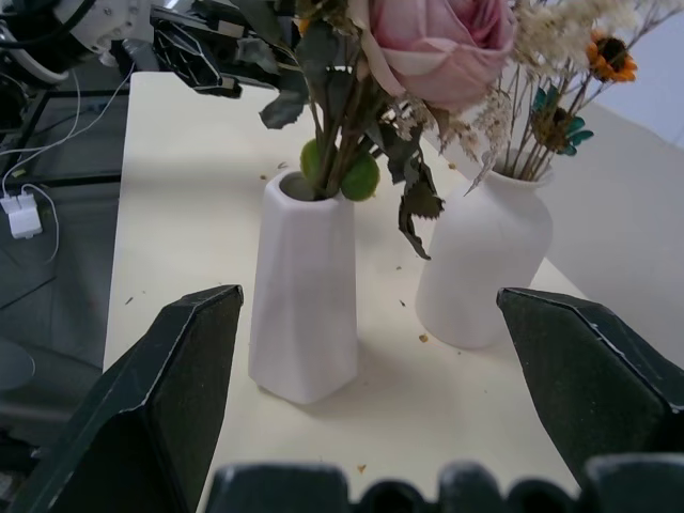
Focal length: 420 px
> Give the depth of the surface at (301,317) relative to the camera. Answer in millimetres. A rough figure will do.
242 millimeters
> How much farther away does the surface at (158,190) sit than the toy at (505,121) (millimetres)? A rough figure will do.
I can't tell, because I don't see any toy.
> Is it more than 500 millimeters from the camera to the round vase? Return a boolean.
False
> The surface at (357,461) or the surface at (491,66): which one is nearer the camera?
The surface at (491,66)
